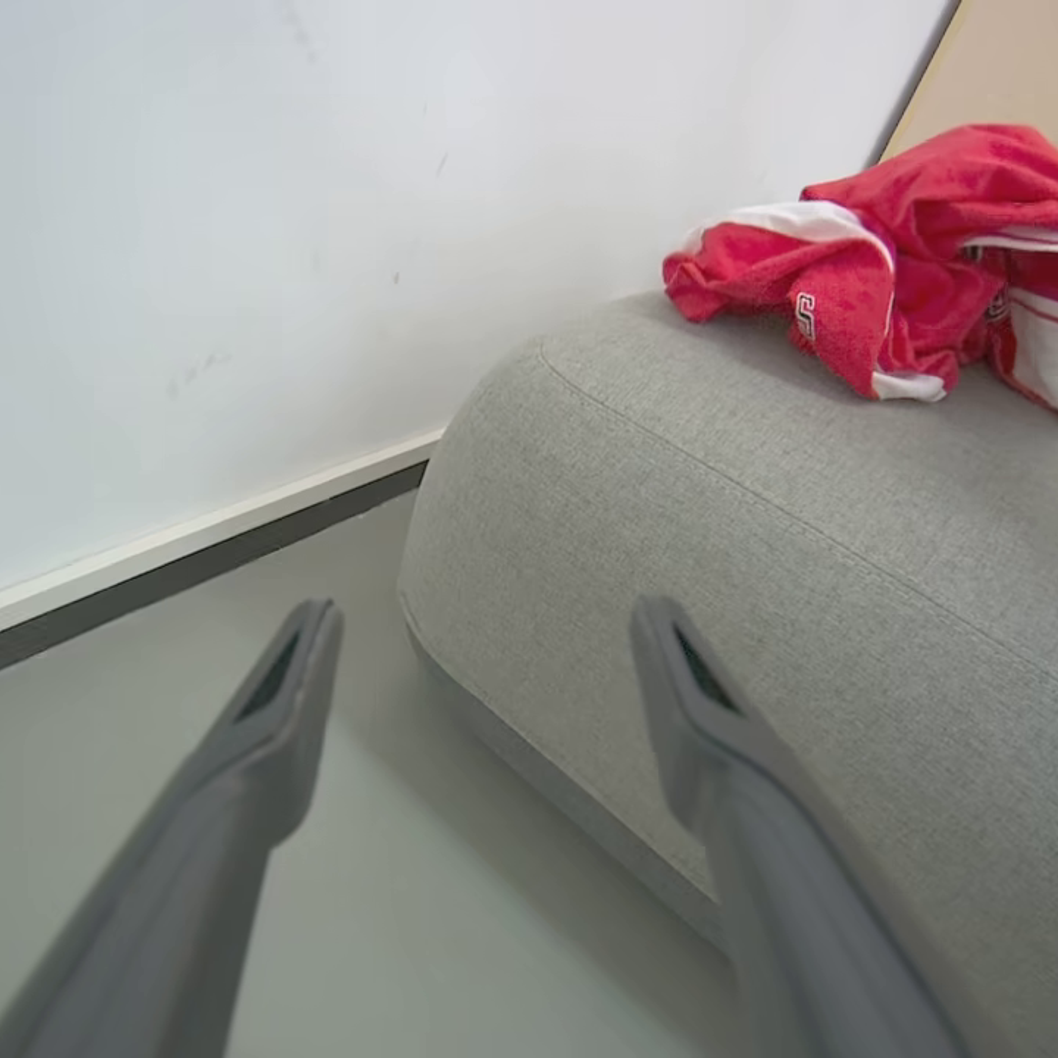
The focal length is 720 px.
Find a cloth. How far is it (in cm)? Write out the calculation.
Location: (923, 266)
Endpoints: (892, 397), (948, 132)
Apparent size = sqrt((948 - 892)^2 + (397 - 132)^2) = 271 px
Actual size: about 15.5 cm
Distance from the camera = focal length * actual size / apparent size = 720 * 15.5 / 271 = 41.2 cm
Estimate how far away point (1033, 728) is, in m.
0.300
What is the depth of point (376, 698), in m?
0.615
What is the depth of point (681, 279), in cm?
44.0
